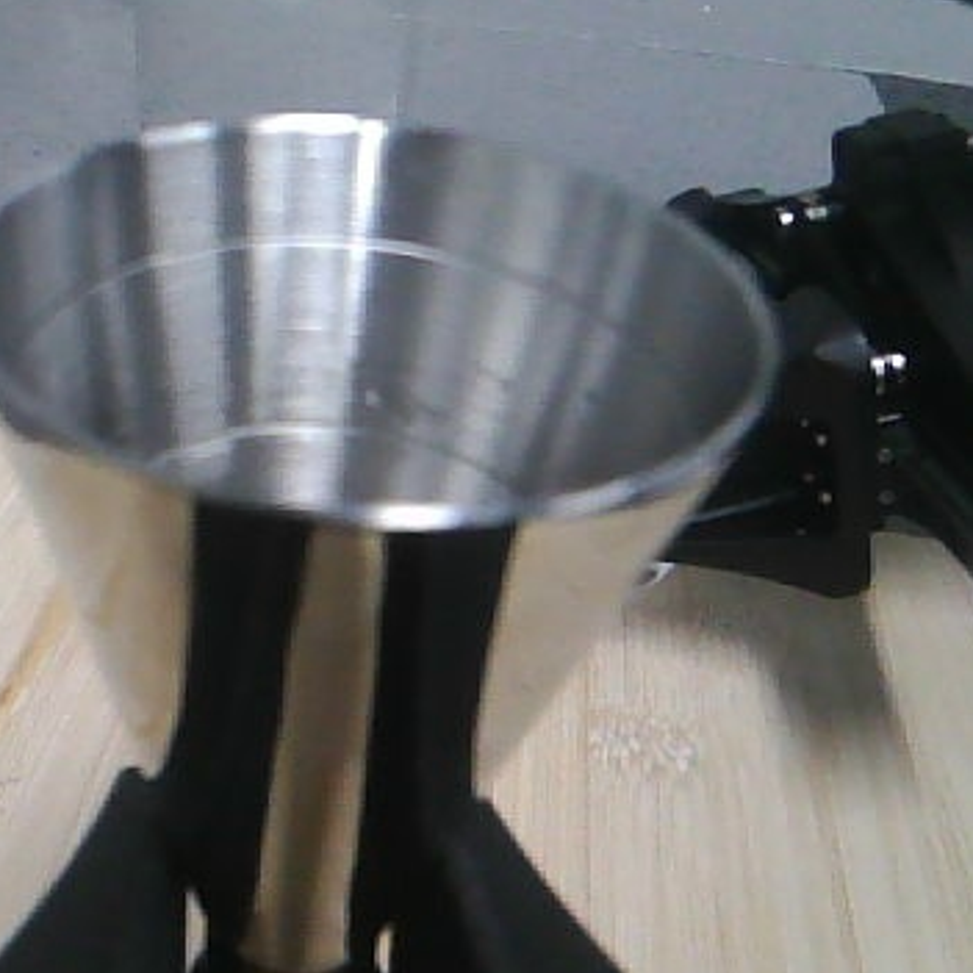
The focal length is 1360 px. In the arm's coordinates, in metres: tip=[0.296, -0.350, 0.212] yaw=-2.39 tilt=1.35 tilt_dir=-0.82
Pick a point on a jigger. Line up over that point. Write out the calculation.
Jigger: pixel (364, 397)
Going straight down, the gripper lands: below the image
Offset right in the image ≈ 0.004 m
Offset up in the image ≈ 0.018 m
Image right, in the arm's axes = (cos(yaw), sin(yaw)) = (cos(-2.39), sin(-2.39)) = (-0.731, -0.683)
Image up, in the arm's axes = (-sin(yaw), cos(yaw)) = (0.683, -0.731)
Move = offset right · image right + offset up · image up = 0.004 · (-0.731, -0.683) + 0.018 · (0.683, -0.731) = (0.009, -0.016) m
New position = tip + move = (0.296, -0.350) + (0.009, -0.016) = (0.305, -0.366) m
Length of the move = √(0.009² + (-0.016)²) = 0.018 m
Lined up already (within 0.02 m)? 0.018 < 0.02, so yes
